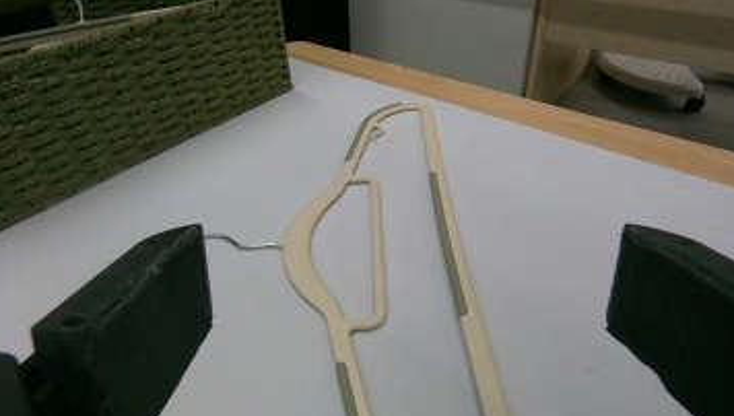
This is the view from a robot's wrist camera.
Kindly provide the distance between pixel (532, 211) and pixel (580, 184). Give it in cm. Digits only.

5.5

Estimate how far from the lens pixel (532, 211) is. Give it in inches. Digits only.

13.3

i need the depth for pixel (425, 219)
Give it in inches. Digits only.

13.4

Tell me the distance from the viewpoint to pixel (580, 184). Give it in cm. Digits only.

35.9

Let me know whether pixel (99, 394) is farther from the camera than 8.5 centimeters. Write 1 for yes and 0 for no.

0

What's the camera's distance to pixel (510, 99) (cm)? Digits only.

52.1

